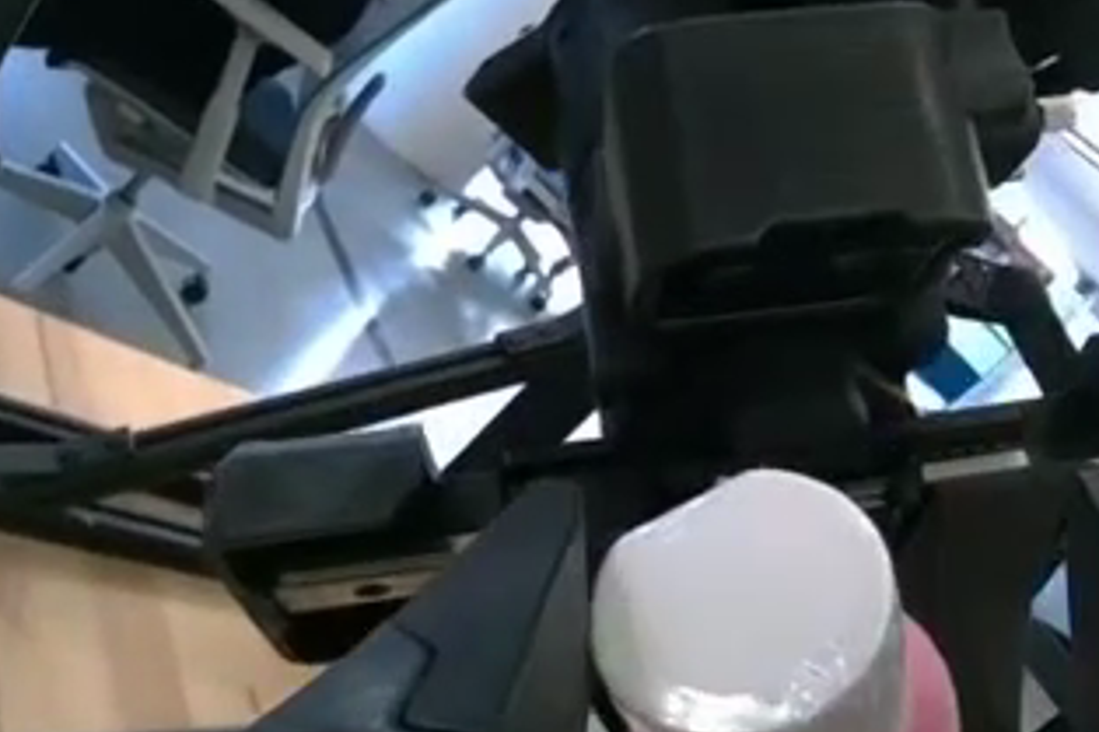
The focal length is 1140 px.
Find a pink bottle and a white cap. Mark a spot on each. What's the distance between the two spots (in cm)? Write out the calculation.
Pink bottle: at (768, 667), depth ≈ 8.9 cm
White cap: at (747, 586), depth ≈ 9.4 cm
Difference in the image plane ≈ 0.6 cm
Depth difference = 9.4 - 8.9 = 0.5 cm
Total distance = √(difference in the image plane² + depth difference²) = √(0.6² + 0.5²) = 0.8 cm
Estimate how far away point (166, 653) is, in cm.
55.1
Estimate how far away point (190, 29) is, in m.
1.947
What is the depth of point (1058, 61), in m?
0.224
